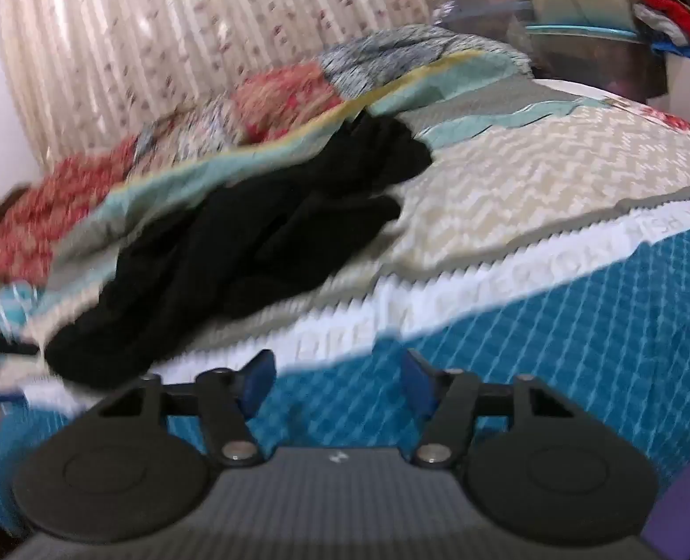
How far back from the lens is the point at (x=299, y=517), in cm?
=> approx. 4.0 cm
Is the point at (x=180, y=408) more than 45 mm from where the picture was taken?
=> yes
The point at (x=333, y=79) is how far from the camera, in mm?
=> approx. 648 mm
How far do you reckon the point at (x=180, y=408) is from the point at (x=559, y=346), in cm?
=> approx. 15.9 cm
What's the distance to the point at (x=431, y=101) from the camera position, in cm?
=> approx. 60.7 cm
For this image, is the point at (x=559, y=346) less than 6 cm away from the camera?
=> no
